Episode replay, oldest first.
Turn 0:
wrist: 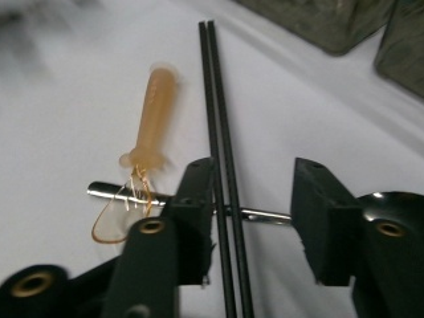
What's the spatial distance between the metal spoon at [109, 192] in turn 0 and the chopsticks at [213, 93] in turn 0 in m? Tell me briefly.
Looks like 0.094m.
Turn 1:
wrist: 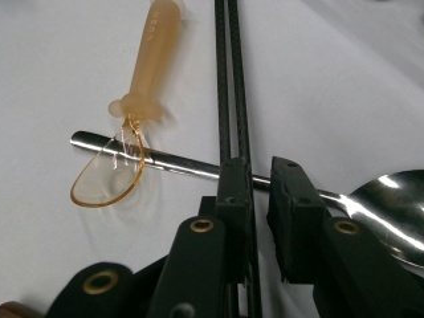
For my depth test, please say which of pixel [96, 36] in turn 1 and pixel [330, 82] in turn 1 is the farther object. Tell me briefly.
Farther: pixel [96, 36] in turn 1
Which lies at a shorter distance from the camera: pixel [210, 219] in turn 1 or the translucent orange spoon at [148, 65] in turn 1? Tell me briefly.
Looks like pixel [210, 219] in turn 1.
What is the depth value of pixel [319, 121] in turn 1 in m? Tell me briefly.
Maybe 0.131m.
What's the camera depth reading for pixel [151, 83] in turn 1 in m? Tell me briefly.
Its depth is about 0.150m.
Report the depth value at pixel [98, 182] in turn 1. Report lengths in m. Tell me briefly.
0.139m, roughly.
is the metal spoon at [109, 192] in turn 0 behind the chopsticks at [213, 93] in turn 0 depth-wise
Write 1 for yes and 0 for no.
0
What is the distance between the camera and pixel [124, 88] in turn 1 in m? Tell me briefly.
About 0.163m from the camera.
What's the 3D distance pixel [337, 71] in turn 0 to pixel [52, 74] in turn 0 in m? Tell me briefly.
The distance is about 0.235m.
